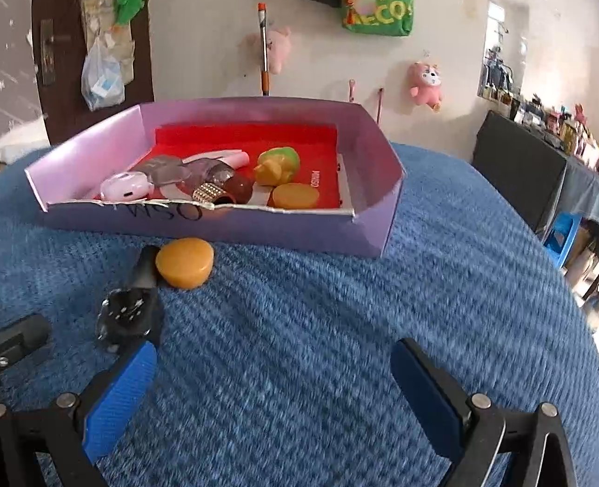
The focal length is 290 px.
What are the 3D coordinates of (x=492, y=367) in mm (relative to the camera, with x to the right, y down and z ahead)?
(116, 70, 129)

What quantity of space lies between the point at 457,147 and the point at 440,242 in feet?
4.755

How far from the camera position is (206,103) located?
0.331 m

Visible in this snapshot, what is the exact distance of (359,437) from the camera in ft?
0.338

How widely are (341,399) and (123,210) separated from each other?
0.185m

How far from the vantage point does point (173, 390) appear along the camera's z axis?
113 millimetres

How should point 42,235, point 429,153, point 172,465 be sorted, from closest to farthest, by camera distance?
point 172,465 → point 42,235 → point 429,153

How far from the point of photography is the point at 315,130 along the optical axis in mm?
340

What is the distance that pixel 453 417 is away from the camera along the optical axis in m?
0.061

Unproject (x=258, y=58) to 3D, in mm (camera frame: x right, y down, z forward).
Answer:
(-176, -898, 1166)

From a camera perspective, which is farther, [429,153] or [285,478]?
[429,153]

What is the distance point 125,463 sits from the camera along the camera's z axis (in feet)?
0.259

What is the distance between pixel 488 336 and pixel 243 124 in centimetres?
34.9

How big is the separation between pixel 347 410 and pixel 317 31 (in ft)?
4.679

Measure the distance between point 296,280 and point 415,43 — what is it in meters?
1.437

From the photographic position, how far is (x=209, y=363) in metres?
0.127

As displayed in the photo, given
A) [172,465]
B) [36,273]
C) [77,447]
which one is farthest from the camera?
[36,273]

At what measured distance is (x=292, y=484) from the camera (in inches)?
3.35

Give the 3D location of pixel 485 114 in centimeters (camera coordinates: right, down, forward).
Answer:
(102.9, -70.7, 120.2)

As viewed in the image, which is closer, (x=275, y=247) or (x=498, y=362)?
(x=498, y=362)

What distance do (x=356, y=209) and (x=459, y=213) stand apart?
0.394 feet

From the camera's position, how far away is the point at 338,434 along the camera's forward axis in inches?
4.11

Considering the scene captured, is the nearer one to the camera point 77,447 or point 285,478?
point 77,447
